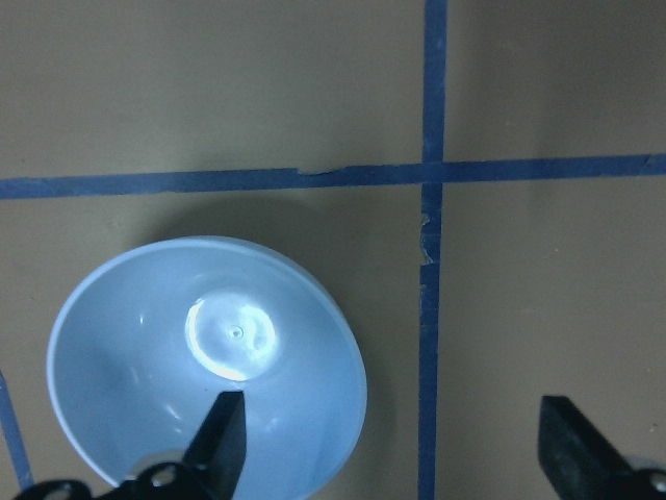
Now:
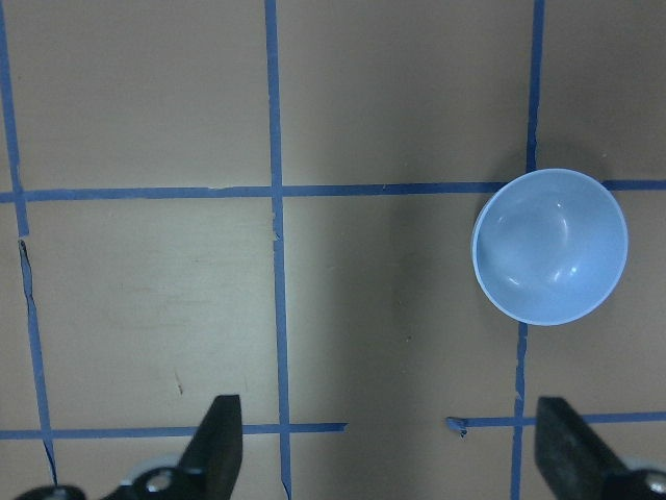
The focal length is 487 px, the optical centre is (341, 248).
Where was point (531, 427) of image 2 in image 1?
out of view
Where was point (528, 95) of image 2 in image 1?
out of view
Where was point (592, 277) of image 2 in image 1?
out of view
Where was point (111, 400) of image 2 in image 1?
out of view
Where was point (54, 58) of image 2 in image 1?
out of view
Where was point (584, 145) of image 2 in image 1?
out of view
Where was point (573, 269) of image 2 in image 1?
out of view
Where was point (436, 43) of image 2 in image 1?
out of view
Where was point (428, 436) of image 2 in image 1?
out of view
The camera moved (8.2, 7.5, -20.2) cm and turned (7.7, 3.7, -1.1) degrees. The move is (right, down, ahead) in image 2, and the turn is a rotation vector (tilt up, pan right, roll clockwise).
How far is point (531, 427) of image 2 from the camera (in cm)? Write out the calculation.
Same point in image 1: out of view, so can't triangulate
Depth by eye ≈ 51.1 cm
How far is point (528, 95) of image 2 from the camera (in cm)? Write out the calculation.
Same point in image 1: out of view, so can't triangulate
Depth by eye ≈ 44.1 cm
